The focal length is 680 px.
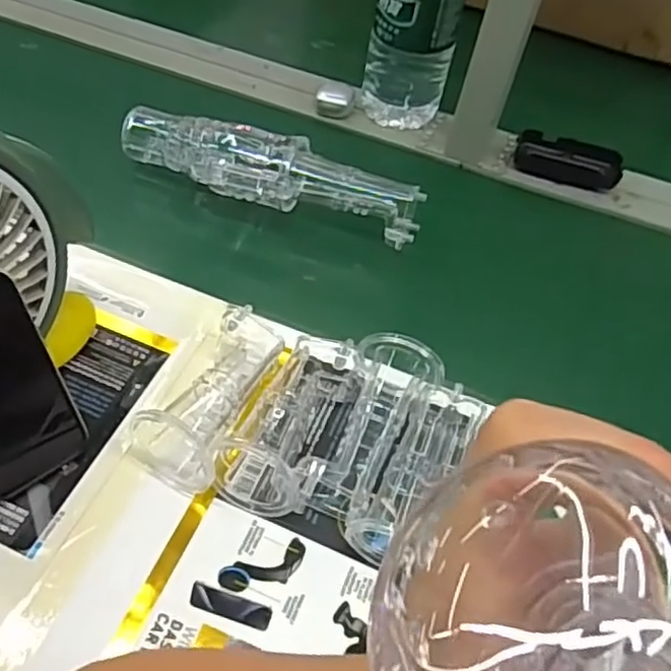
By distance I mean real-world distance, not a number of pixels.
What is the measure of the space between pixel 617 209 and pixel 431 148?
0.682 ft

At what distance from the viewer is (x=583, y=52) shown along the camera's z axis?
987 millimetres

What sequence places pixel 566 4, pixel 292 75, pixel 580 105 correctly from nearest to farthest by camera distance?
pixel 292 75
pixel 566 4
pixel 580 105

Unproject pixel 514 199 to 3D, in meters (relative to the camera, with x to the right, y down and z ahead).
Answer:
(0.189, -0.145, 0.743)

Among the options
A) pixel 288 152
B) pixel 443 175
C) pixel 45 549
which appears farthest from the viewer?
pixel 443 175

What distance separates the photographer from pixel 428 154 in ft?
2.484

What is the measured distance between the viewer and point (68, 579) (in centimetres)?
41.9

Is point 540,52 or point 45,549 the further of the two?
point 540,52

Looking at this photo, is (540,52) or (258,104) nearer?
(258,104)

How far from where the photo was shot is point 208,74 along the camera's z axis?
0.806 m

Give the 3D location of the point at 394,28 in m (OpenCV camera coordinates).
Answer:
(0.058, -0.312, 0.699)

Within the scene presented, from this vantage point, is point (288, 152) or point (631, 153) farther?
point (631, 153)

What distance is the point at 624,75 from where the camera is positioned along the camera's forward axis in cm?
99.8

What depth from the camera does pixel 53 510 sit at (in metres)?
0.444

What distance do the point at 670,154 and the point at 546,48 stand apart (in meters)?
0.268

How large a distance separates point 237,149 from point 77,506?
353 mm

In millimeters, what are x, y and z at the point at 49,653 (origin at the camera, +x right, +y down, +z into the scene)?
(-172, 190, 391)

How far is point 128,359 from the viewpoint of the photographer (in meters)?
0.527

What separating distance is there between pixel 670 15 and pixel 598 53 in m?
0.105

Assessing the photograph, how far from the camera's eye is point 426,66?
78.1 centimetres

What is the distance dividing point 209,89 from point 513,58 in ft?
1.105

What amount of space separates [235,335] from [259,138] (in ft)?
0.753

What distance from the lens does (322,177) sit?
2.084ft
